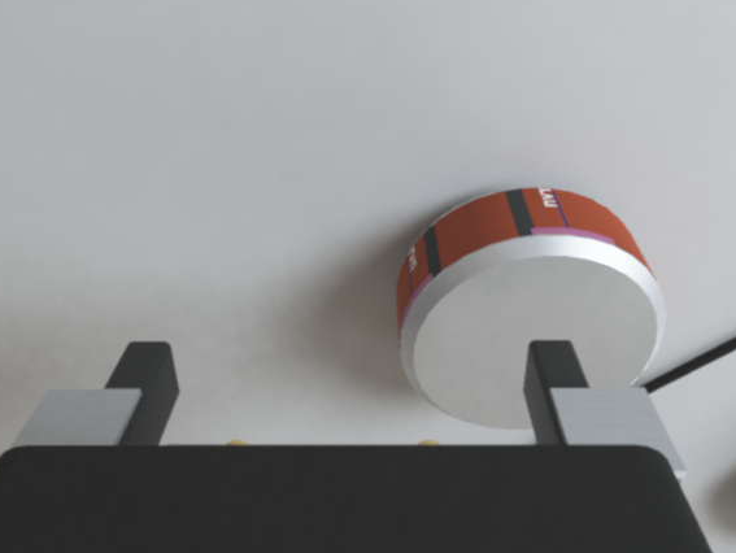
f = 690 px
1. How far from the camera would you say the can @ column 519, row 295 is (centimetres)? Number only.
20.6
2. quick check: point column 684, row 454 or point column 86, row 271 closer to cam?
point column 86, row 271
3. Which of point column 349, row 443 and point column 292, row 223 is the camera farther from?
point column 349, row 443
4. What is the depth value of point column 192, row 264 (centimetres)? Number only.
24.0
